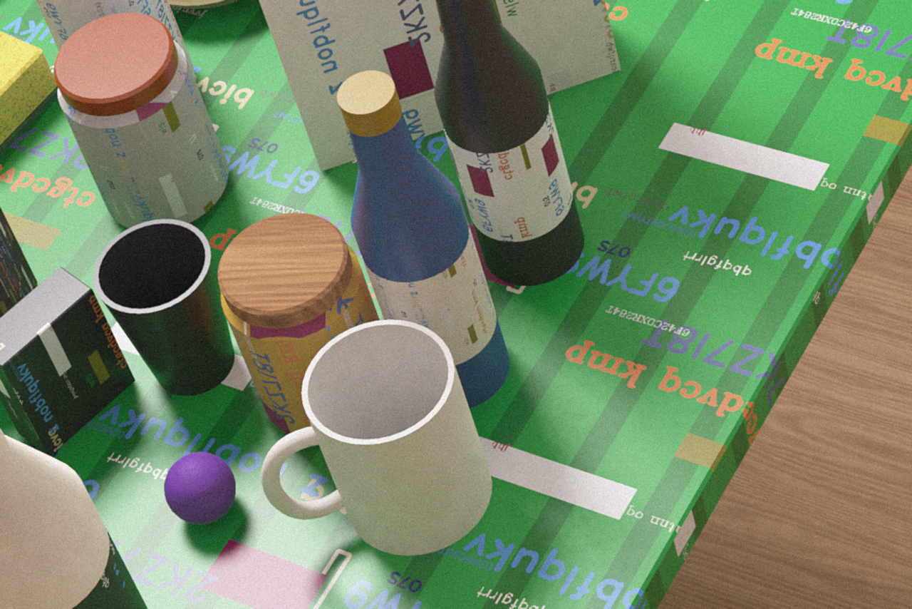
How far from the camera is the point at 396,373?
1573 mm

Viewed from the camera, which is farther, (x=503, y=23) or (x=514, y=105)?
(x=503, y=23)

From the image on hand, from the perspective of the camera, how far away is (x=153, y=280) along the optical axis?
1.666 m

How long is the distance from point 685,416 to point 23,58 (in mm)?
509

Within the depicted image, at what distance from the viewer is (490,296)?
63.02 inches

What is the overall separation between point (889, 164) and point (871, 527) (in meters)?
1.024

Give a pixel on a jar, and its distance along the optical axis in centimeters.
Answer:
(140, 120), 168.0 centimeters

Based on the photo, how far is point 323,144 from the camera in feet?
5.730

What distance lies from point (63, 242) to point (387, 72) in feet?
0.750

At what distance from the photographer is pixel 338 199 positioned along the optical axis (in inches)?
68.73

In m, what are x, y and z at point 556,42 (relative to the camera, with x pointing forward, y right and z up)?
(1.734, 0.060, 0.157)

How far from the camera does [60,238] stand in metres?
1.773

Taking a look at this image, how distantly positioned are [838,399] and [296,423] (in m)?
1.222

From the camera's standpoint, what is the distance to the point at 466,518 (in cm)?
156.2

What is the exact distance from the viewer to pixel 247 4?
1.871m

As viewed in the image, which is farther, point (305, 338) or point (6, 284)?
point (6, 284)

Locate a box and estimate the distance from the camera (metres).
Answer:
(58, 361), 1.631 metres

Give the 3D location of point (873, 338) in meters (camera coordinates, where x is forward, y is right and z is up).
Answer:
(2.788, 0.402, -0.033)
